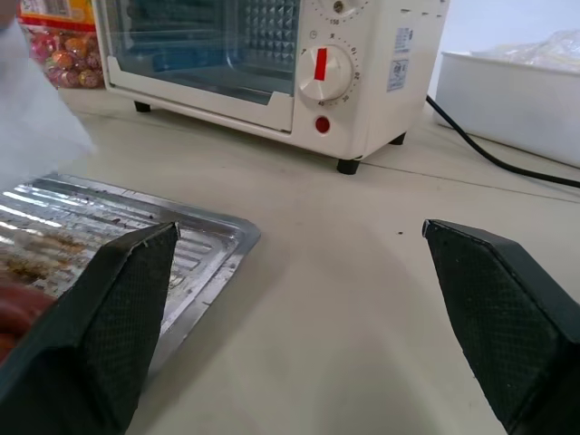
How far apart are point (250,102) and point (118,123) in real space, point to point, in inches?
About 6.9 inches.
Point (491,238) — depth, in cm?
That's 7.8 centimetres.
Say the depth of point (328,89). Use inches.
I'd say 10.0 inches.
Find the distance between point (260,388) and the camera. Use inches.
Point (260,388) sits about 4.9 inches away.
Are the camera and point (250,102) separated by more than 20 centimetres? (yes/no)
yes
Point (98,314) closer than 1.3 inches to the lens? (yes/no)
no
